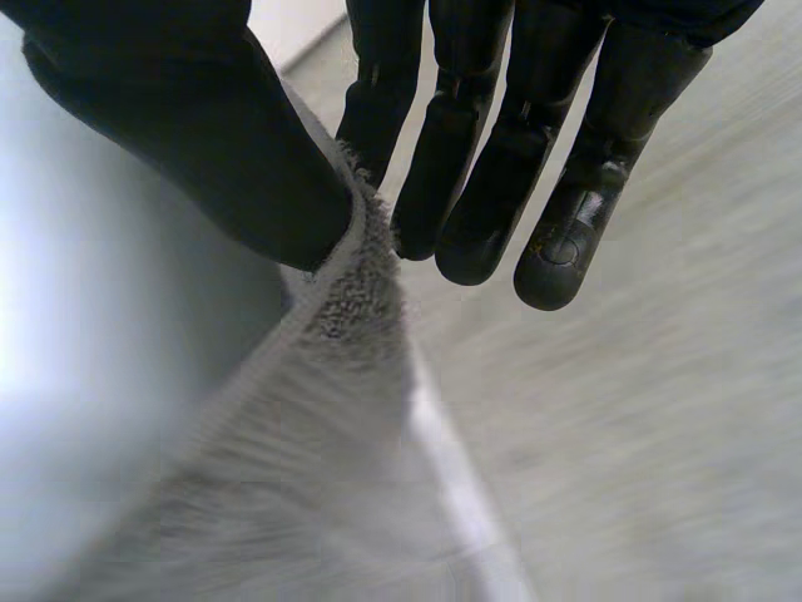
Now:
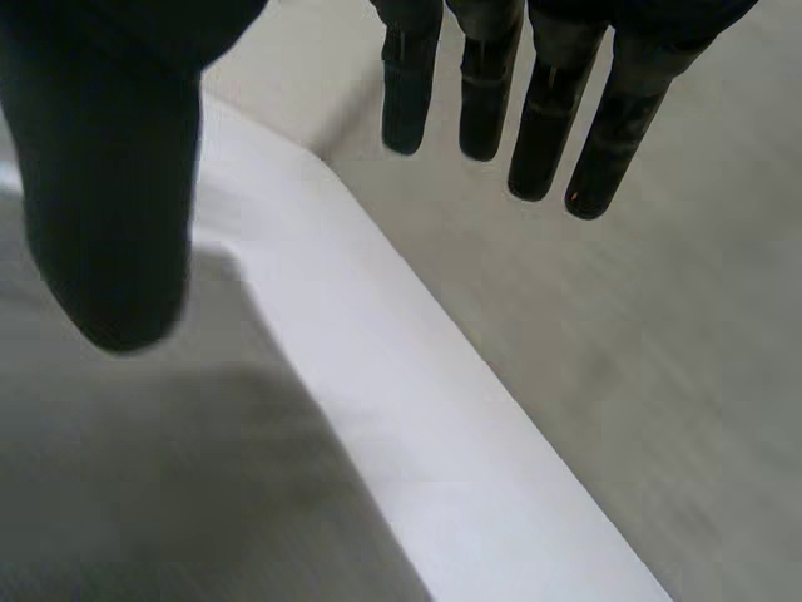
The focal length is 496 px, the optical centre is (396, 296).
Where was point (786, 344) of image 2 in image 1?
[625, 314]
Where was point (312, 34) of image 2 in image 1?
out of view
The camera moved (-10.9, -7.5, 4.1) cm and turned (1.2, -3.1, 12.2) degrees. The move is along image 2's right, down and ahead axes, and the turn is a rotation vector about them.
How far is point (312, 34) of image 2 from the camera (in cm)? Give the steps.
In image 1: out of view, so can't triangulate
Depth ≈ 72.7 cm
